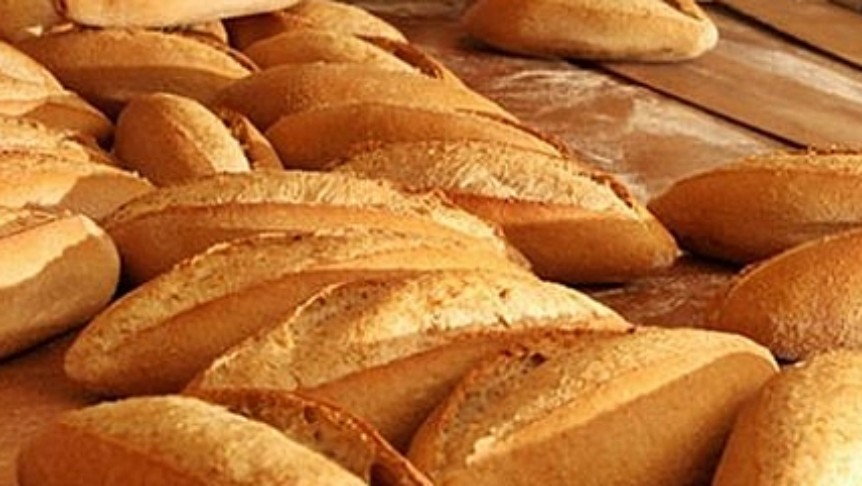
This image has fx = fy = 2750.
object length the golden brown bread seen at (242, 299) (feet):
0.9
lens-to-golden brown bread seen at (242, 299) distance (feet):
5.4
